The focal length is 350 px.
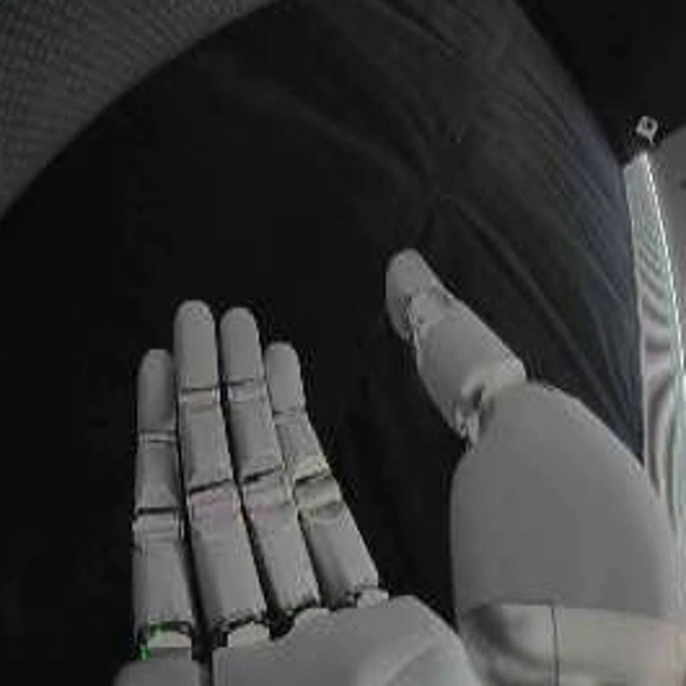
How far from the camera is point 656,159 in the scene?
1.904 metres

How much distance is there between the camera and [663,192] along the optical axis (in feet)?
5.962

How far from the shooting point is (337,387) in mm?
591

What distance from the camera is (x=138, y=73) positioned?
254 mm

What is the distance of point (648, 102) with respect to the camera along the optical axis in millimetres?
1768

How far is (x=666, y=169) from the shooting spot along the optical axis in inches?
70.59
